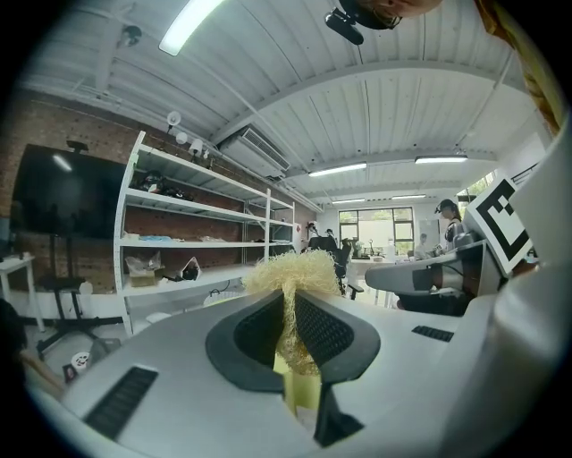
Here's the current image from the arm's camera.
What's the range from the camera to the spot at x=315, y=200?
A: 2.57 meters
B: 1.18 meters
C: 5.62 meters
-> C
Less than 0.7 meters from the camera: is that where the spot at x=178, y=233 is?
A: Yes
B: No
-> B
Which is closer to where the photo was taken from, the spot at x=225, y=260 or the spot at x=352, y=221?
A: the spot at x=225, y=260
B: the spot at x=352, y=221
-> A
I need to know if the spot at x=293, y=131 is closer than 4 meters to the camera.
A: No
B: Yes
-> B
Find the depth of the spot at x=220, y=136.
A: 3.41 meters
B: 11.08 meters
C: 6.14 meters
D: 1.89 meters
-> D
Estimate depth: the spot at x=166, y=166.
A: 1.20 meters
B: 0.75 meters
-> A
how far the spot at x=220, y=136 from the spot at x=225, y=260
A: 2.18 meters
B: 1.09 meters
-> A
